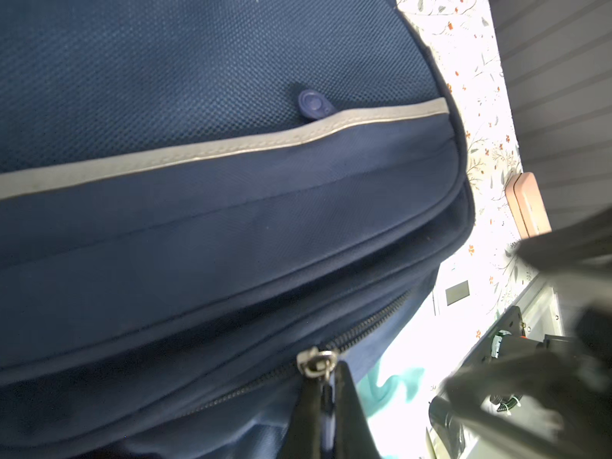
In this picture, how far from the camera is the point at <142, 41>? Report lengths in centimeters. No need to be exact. 9 cm
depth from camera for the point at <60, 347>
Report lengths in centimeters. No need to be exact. 7 cm
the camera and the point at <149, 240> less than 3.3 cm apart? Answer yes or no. No
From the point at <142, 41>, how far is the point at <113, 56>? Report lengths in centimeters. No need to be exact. 1 cm
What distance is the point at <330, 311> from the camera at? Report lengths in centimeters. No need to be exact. 9 cm
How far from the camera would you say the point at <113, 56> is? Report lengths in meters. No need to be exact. 0.08 m
